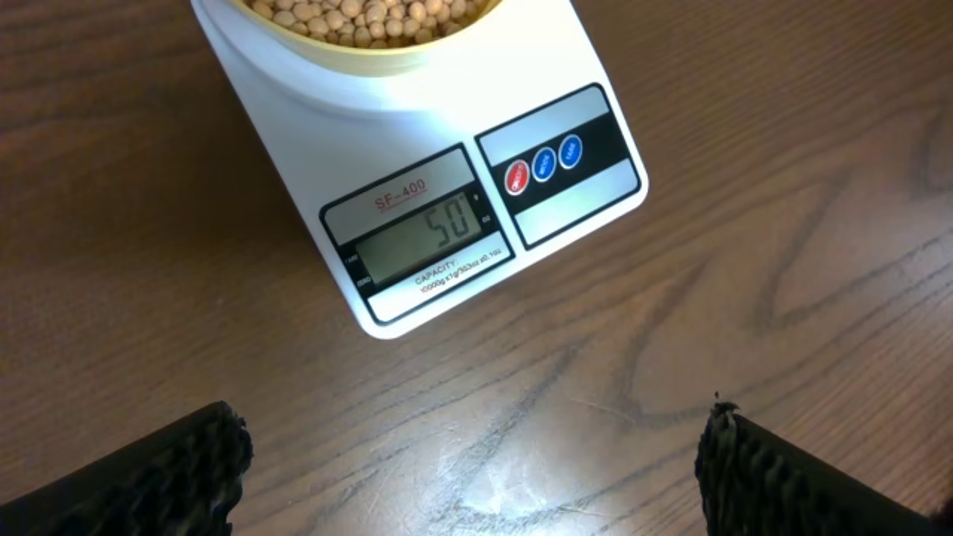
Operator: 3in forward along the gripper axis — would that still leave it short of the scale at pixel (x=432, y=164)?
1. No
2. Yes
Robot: 2.
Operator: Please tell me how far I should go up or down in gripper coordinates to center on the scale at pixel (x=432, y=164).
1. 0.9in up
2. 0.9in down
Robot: 1.
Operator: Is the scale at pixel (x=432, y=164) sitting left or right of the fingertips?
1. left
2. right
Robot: 1.
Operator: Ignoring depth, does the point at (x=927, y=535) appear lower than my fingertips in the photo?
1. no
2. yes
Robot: 2.
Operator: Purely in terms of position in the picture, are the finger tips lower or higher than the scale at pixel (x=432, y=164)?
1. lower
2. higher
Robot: 1.
